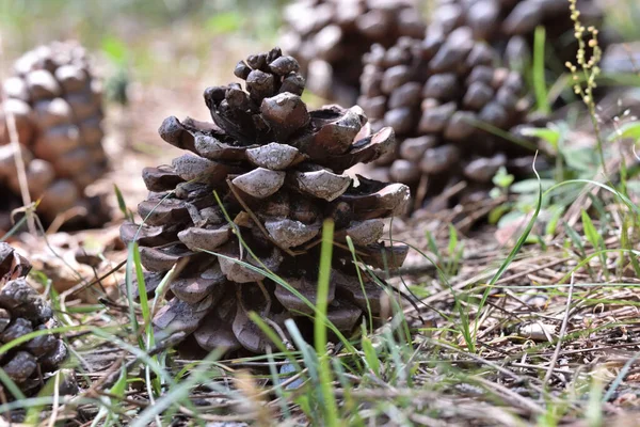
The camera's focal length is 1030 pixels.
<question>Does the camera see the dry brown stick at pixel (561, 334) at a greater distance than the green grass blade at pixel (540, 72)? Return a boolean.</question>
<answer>false</answer>
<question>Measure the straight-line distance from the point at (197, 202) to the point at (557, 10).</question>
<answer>33.0 centimeters</answer>
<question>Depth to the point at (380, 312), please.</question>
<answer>33.5 centimeters</answer>
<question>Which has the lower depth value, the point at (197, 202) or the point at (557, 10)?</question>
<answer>the point at (197, 202)</answer>
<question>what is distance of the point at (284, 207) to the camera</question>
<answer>32.5 centimeters</answer>
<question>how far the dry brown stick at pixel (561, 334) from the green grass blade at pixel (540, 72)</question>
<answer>27.7 centimeters</answer>
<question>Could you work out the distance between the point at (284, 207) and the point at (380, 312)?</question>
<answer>4.7 centimeters</answer>
